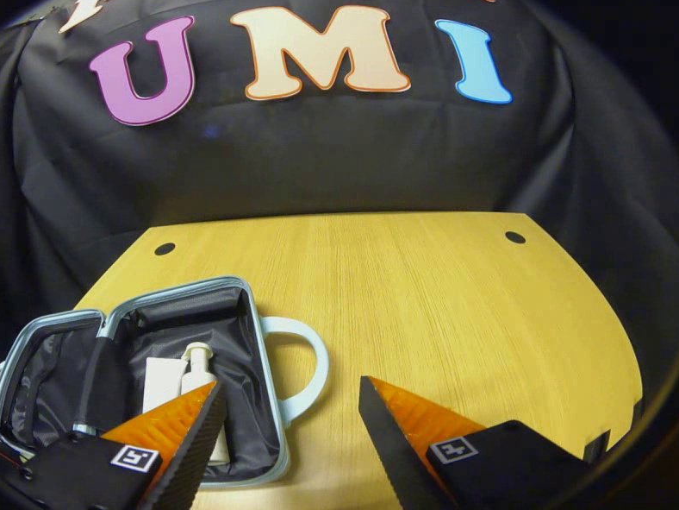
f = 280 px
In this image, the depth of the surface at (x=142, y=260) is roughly 0.56 metres.
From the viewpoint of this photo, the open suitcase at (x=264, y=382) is 0.25 metres away.
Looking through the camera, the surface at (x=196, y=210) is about 0.64 metres away.
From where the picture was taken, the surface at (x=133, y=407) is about 0.23 metres away.
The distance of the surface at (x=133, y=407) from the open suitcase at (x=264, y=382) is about 0.20 metres.
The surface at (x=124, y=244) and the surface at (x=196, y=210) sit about 0.31 metres from each other.
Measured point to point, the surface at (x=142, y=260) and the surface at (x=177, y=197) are 0.21 metres apart.
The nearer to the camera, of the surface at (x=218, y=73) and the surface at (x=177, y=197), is the surface at (x=218, y=73).
